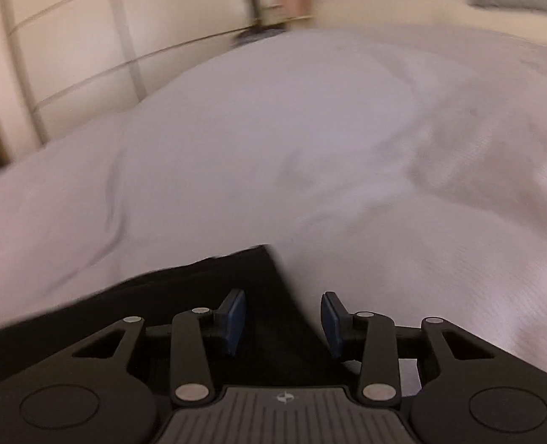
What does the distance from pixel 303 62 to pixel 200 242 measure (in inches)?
14.56

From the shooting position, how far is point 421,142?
0.329 metres

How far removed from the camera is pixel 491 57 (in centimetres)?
41.3

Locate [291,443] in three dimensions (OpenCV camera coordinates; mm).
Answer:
(2, 37, 44)

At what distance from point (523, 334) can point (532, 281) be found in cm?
3.8

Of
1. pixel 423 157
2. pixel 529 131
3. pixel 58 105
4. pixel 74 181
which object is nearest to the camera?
pixel 529 131

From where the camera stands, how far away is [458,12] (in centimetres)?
65.1

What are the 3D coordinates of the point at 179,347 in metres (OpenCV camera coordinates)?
(-0.025, 0.033, 0.076)

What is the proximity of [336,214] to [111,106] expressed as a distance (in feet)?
7.414

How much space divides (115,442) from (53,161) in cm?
95.4

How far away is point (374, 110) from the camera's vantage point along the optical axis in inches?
15.07

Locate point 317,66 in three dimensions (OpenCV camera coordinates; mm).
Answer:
(67, -249, 459)

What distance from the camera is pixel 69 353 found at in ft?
0.216

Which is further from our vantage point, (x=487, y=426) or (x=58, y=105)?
(x=58, y=105)

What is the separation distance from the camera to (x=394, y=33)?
620 mm

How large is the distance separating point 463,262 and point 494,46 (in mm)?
579

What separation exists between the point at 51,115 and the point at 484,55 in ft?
8.040

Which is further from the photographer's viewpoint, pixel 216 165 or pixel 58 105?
pixel 58 105

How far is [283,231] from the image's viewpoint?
9.89 inches

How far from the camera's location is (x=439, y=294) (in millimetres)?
150

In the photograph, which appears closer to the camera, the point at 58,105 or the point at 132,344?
the point at 132,344

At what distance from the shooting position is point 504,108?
0.279 metres

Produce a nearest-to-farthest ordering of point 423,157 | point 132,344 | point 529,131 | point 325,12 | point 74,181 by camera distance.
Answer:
point 132,344 → point 529,131 → point 423,157 → point 74,181 → point 325,12
